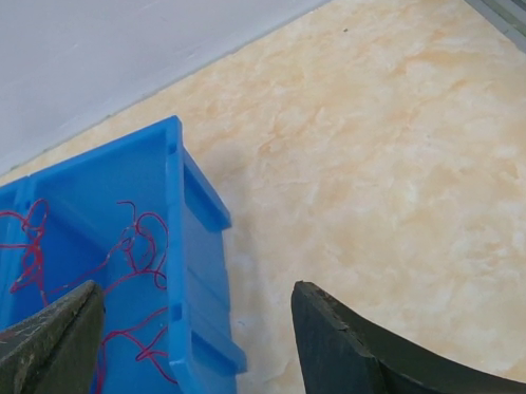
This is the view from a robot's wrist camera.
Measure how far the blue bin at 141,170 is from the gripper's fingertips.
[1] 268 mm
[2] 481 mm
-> [1] 268 mm
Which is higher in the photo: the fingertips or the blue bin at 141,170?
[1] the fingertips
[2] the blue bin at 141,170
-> [2] the blue bin at 141,170
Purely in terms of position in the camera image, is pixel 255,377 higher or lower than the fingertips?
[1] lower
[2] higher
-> [1] lower
